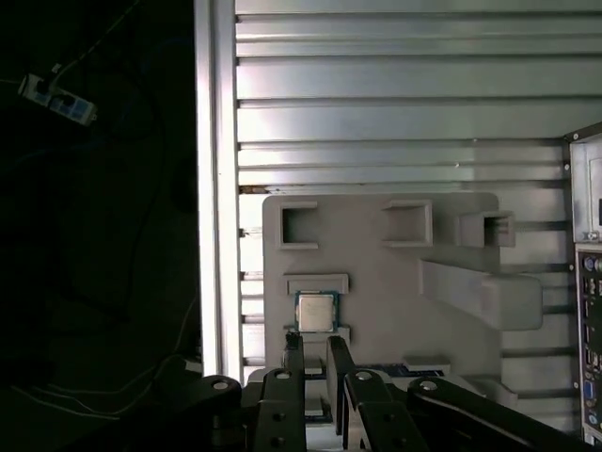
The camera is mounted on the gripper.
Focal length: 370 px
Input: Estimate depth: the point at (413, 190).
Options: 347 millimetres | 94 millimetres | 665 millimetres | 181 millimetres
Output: 347 millimetres
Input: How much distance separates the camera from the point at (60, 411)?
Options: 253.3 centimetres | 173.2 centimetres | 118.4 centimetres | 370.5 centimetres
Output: 118.4 centimetres
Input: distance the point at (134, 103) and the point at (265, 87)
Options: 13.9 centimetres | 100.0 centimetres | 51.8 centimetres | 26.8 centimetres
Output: 100.0 centimetres
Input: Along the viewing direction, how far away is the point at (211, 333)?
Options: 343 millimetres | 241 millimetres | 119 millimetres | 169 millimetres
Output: 343 millimetres
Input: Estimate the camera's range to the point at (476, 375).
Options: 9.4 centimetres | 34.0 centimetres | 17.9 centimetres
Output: 34.0 centimetres
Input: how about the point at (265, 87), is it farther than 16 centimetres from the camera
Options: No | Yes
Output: Yes
